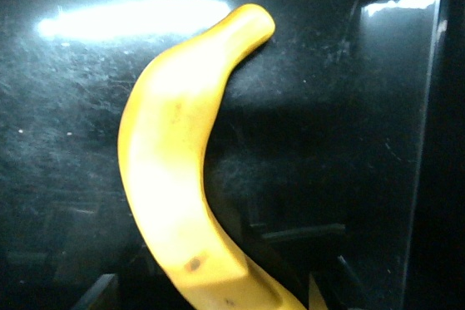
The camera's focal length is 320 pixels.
pre-approach gripper alignment for the banana located at (171,108) (centimeters; positive means left and down):
1.6, -8.5
